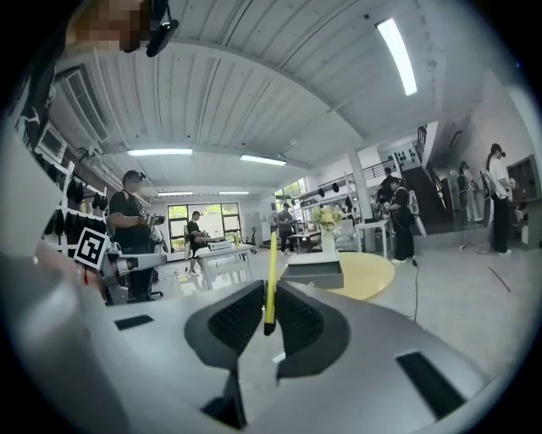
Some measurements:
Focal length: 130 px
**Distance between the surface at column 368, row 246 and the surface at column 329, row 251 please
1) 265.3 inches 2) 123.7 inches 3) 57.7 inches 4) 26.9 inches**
2

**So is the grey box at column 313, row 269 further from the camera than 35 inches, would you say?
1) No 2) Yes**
1

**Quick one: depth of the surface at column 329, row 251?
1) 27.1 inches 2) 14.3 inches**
1

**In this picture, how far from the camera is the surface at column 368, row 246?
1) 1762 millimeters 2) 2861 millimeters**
2

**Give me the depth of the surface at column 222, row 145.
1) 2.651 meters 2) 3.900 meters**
1

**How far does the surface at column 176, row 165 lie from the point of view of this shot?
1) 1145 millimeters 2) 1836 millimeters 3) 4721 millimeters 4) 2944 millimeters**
4

